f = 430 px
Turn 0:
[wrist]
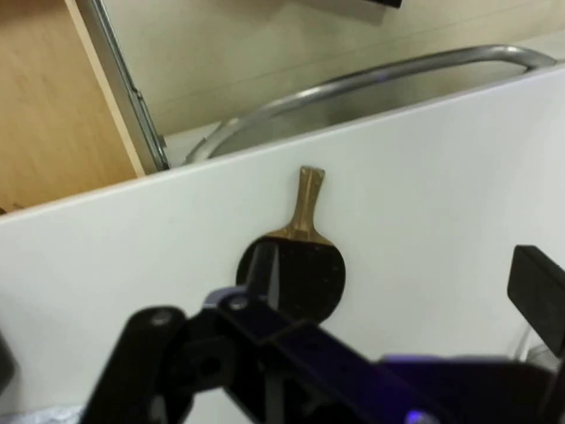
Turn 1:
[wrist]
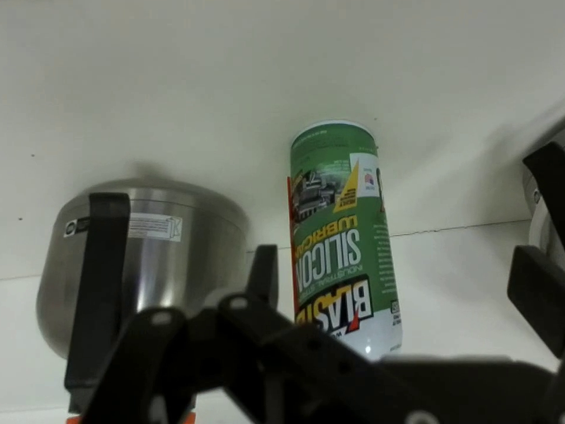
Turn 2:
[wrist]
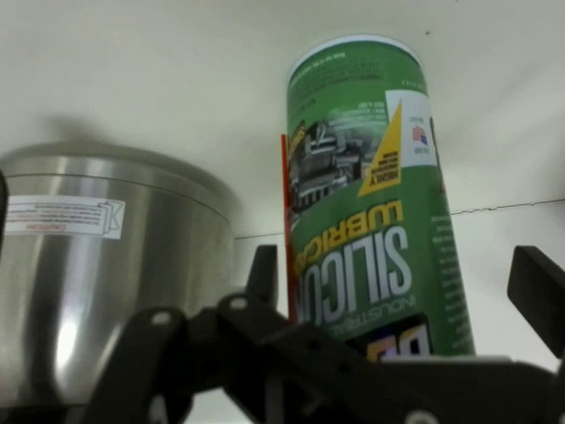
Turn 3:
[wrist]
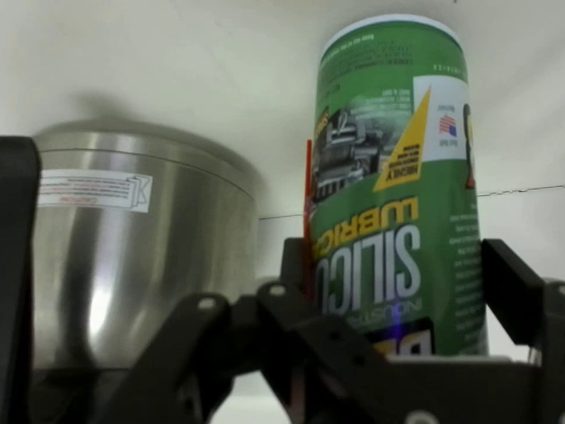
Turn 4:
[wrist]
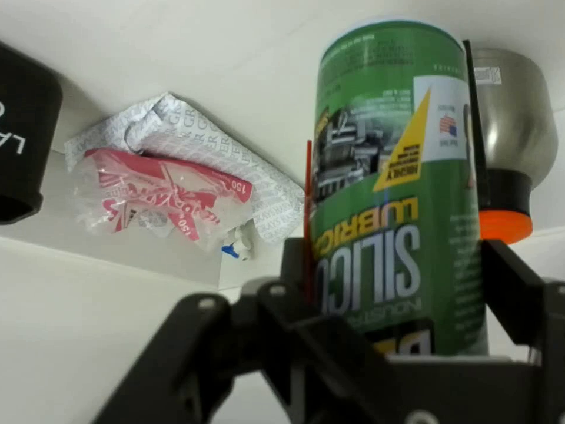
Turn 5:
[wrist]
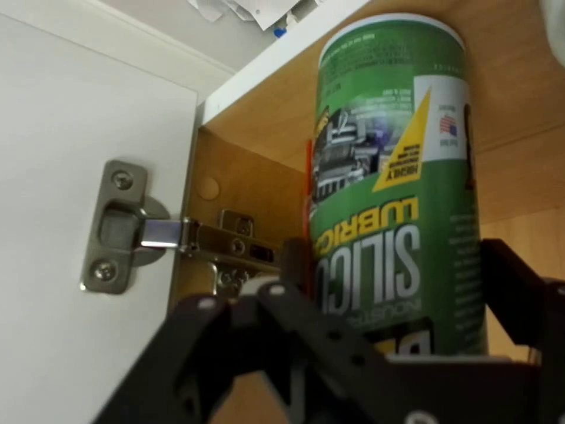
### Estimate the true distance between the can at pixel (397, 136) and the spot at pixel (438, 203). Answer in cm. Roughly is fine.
3 centimeters

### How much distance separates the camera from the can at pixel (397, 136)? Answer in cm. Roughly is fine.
15 centimeters

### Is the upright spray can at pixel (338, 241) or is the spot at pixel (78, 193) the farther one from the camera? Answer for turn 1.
The spot at pixel (78, 193)

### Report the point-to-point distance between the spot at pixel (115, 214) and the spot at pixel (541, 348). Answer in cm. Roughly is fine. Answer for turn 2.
30 centimeters

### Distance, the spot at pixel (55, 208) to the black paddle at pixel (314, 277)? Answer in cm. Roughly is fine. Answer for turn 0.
33 centimeters

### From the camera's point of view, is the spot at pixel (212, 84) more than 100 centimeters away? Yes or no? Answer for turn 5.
No

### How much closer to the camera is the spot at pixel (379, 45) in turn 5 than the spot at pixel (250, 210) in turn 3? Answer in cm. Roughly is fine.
13 centimeters

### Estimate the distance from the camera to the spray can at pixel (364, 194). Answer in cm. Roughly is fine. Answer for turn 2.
15 centimeters

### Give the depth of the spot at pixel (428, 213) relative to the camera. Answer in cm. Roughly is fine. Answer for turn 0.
57 centimeters

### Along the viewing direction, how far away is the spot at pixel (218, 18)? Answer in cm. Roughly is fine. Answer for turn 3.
18 centimeters

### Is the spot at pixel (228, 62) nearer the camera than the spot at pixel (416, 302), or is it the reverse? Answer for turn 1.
The spot at pixel (228, 62)

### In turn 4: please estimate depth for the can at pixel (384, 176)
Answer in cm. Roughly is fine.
14 centimeters

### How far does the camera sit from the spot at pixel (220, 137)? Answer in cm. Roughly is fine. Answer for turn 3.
27 centimeters

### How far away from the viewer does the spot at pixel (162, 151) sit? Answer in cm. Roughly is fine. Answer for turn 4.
59 centimeters

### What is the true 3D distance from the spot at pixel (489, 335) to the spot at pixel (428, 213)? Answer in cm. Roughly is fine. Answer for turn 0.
24 centimeters

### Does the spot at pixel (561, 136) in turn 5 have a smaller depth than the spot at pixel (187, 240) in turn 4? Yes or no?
Yes

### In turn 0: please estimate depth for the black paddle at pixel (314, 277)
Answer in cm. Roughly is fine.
58 centimeters

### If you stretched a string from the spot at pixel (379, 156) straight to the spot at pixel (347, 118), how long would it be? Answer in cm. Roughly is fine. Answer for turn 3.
2 centimeters

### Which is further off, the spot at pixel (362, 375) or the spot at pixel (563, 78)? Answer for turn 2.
The spot at pixel (563, 78)

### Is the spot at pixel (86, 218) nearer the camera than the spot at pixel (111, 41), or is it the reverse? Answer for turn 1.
The spot at pixel (111, 41)

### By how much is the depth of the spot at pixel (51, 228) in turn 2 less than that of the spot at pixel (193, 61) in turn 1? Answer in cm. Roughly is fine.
4 centimeters

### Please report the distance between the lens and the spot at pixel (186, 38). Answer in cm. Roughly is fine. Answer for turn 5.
69 centimeters

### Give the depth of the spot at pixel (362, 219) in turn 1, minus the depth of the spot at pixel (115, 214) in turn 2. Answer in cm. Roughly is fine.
4 centimeters

